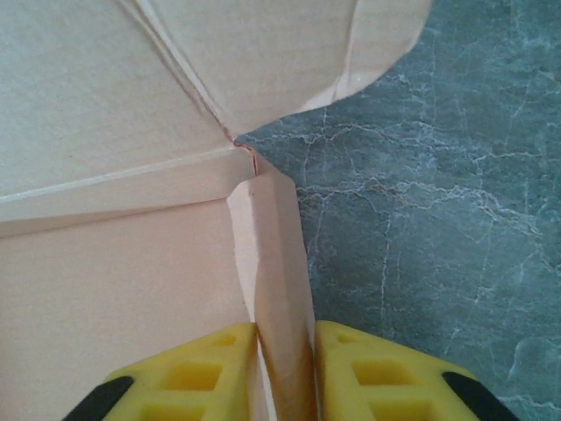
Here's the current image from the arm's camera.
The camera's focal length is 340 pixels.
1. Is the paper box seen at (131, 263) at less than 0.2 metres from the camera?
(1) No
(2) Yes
2
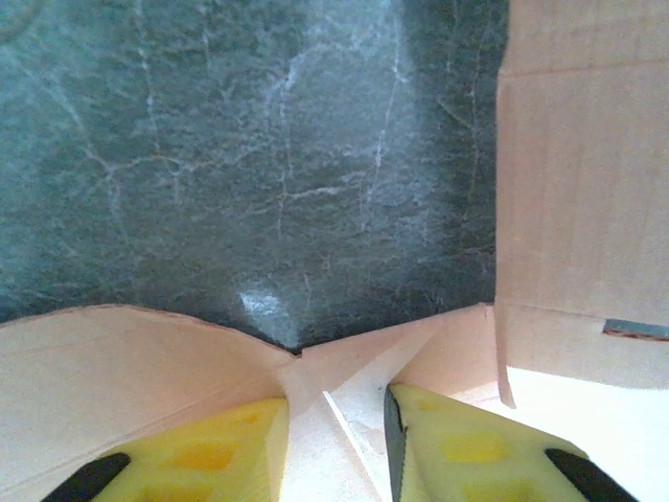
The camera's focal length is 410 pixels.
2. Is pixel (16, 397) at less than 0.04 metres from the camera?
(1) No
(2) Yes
1
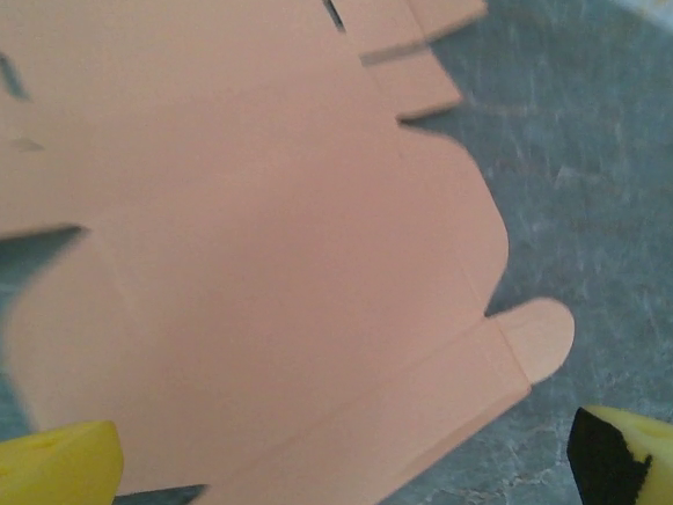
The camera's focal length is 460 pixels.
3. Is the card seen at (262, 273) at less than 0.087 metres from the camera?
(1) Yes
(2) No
2
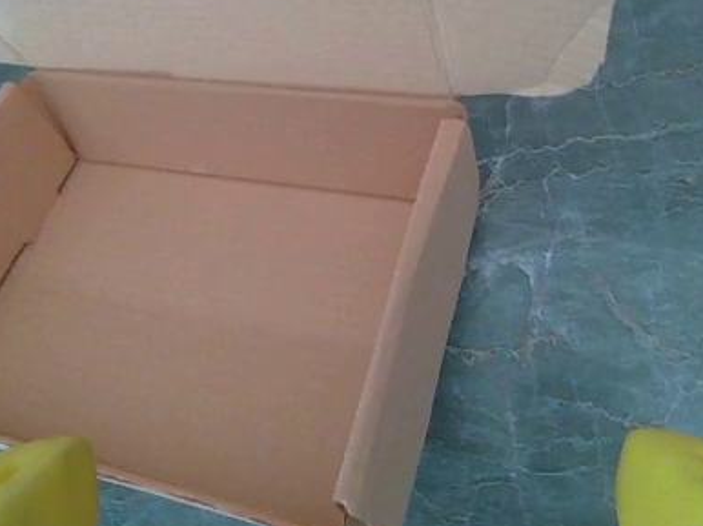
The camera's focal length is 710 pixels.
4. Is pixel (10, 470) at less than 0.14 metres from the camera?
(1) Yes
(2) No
1
